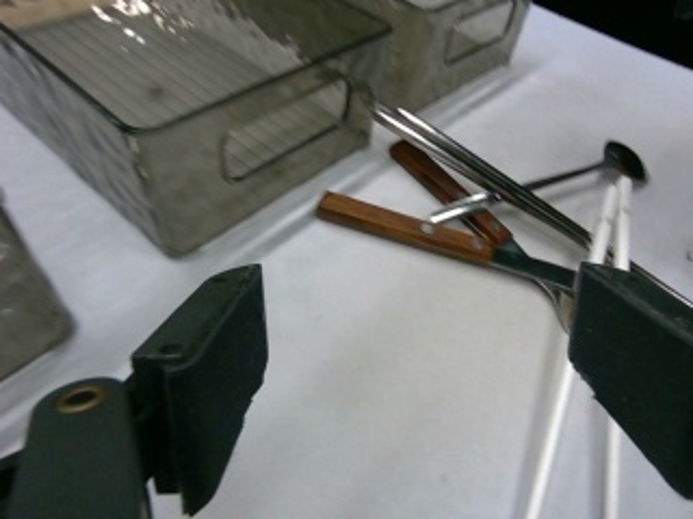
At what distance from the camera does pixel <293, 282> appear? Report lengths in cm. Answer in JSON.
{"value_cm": 23.3}
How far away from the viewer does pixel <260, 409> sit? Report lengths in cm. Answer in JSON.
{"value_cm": 19.2}
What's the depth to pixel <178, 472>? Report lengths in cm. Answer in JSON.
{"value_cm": 7.0}
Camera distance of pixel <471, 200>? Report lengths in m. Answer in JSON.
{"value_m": 0.264}
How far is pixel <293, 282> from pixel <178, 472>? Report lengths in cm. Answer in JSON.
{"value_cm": 16.4}
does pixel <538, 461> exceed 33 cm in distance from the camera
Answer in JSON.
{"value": false}
